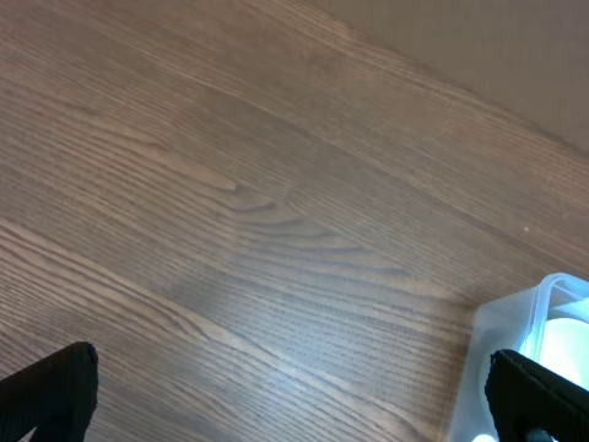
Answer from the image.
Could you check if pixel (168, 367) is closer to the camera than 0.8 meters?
Yes
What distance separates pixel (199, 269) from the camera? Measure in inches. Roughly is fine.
14 inches
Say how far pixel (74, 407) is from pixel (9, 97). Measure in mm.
376 millimeters
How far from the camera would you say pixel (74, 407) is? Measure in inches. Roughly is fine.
3 inches
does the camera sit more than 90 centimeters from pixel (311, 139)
No
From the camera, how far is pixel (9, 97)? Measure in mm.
358 millimeters
